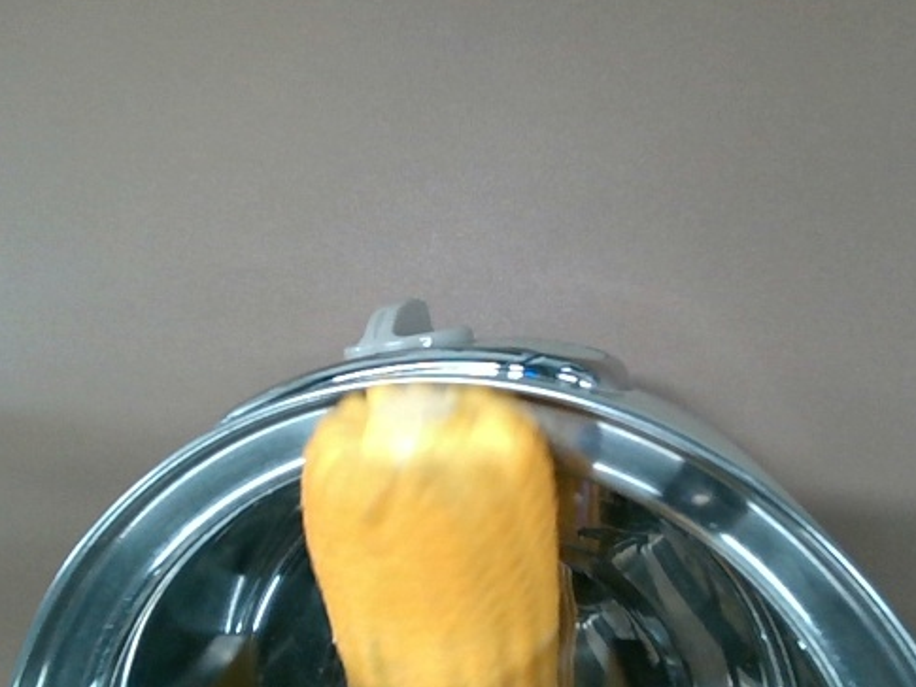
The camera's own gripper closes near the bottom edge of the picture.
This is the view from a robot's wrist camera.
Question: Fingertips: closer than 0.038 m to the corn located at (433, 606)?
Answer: yes

